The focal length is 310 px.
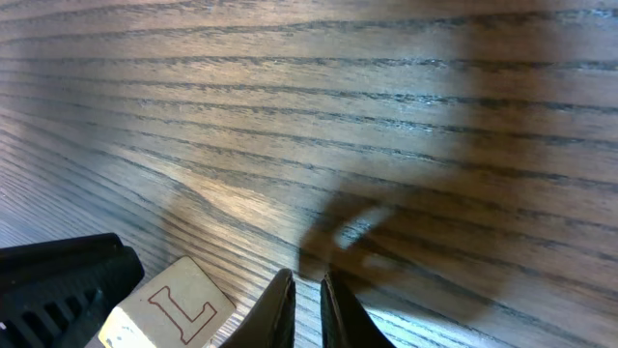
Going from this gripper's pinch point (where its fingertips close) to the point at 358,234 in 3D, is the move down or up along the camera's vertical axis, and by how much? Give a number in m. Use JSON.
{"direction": "up", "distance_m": 0.018}

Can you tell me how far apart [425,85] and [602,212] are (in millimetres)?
42

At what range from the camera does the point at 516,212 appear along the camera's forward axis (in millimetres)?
67

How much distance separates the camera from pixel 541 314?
72 mm

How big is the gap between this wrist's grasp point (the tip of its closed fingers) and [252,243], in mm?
24

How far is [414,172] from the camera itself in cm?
7.4

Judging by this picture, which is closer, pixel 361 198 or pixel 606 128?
pixel 606 128

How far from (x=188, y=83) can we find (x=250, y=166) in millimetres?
32

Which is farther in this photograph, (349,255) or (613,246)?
(349,255)

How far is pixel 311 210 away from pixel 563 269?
0.060 meters

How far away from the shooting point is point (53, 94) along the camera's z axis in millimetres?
128

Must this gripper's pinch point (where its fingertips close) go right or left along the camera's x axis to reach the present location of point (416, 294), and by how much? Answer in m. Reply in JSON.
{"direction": "right", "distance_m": 0.030}

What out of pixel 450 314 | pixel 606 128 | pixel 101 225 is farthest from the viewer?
pixel 101 225

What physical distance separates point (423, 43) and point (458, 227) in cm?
4.2

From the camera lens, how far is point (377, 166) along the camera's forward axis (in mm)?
78

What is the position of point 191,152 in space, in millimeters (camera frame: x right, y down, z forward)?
(-38, -7, 104)

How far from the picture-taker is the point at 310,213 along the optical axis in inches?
3.59

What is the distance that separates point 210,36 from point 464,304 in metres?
0.098

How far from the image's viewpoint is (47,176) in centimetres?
15.3

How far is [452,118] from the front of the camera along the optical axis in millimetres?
67

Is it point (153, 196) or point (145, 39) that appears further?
point (153, 196)

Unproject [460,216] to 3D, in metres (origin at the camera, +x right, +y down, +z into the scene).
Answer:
(0.036, 0.010, 0.073)

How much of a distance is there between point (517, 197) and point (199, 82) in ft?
0.287

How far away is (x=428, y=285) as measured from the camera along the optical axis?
0.082 metres

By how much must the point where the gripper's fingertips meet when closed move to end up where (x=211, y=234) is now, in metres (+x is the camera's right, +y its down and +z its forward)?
(-0.034, -0.013, 0.018)

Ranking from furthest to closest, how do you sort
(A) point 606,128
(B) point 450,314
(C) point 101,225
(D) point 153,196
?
(C) point 101,225
(D) point 153,196
(B) point 450,314
(A) point 606,128

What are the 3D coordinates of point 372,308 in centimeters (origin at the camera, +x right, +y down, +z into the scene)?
(2.0, 4.0, 9.2)
